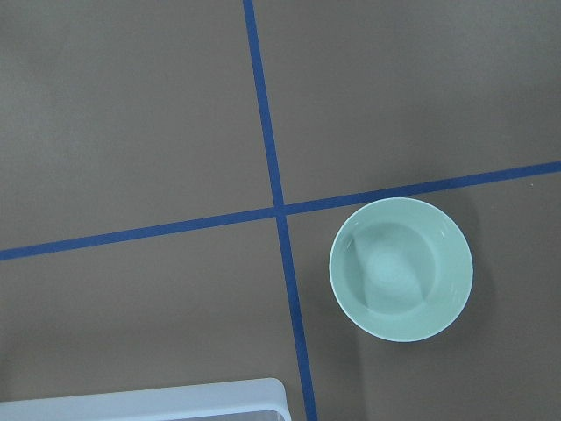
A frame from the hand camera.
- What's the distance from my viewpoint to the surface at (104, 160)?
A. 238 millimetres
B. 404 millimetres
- B. 404 millimetres
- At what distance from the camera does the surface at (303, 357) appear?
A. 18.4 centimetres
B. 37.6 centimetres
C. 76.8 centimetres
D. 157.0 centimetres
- B. 37.6 centimetres
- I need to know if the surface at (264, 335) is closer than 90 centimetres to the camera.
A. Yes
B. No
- A. Yes
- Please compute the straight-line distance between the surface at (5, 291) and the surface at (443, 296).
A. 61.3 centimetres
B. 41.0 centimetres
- B. 41.0 centimetres
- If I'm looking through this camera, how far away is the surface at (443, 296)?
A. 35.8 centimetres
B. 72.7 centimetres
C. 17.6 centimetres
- A. 35.8 centimetres
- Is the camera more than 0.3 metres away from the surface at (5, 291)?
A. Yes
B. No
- A. Yes
